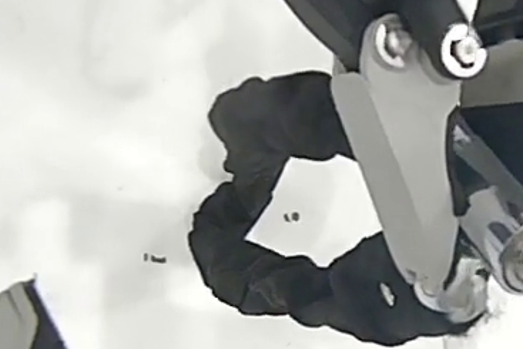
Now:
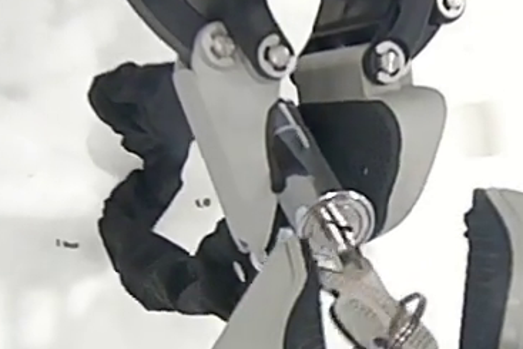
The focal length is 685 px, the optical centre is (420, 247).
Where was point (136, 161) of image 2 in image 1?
[226, 177]
